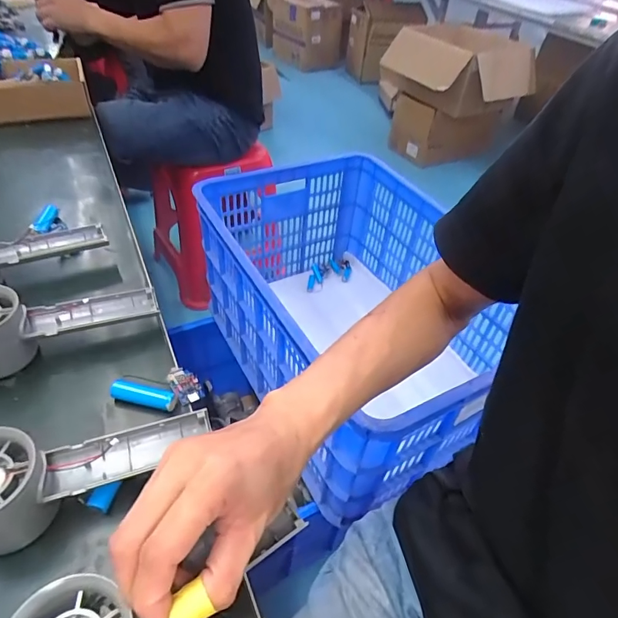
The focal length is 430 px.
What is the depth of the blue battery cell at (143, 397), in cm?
34.6
